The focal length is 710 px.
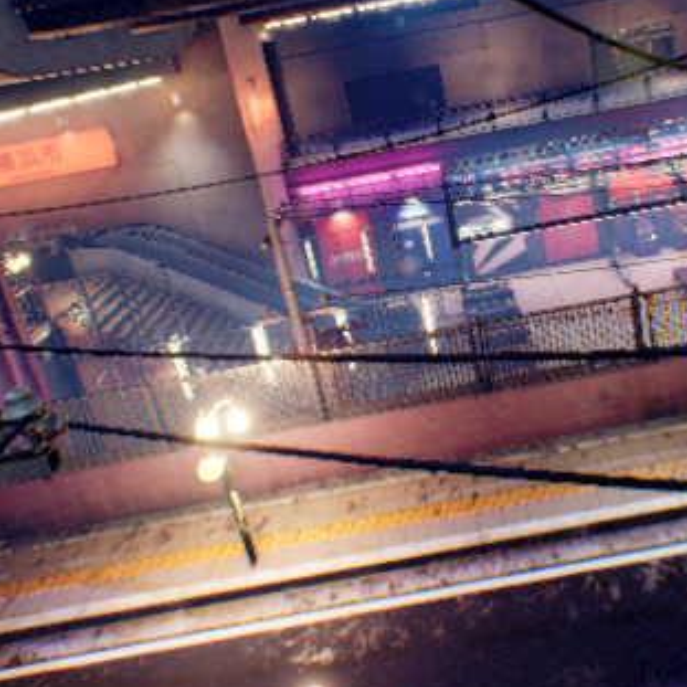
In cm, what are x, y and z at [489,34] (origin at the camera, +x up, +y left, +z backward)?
(2262, -1057, -4781)

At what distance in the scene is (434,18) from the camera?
47.8 meters

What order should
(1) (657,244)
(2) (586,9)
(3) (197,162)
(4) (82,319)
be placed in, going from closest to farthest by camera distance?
1. (4) (82,319)
2. (3) (197,162)
3. (1) (657,244)
4. (2) (586,9)

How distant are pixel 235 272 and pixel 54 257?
6189 millimetres

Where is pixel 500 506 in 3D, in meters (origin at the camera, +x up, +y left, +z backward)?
(-2.26, -2.30, -10.38)

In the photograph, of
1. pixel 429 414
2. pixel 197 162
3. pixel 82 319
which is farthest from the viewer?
pixel 197 162

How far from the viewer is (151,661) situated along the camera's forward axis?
10121mm

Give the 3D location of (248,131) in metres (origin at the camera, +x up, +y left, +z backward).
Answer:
(8.70, 3.75, -28.55)

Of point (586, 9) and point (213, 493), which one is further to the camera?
point (586, 9)

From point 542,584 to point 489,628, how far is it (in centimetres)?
89

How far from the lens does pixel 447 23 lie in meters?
47.8

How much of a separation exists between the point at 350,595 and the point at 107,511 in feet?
15.4

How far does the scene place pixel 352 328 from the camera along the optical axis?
16.9 metres

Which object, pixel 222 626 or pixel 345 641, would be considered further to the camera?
pixel 222 626

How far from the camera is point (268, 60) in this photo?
3987 cm

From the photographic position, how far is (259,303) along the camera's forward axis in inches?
1064

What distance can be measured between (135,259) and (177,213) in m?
4.44

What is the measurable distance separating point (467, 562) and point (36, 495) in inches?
276

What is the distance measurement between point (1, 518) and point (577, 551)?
9.07 m

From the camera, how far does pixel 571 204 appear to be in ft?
106

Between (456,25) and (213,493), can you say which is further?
(456,25)

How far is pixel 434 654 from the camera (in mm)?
8851

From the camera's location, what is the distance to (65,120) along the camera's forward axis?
2862cm
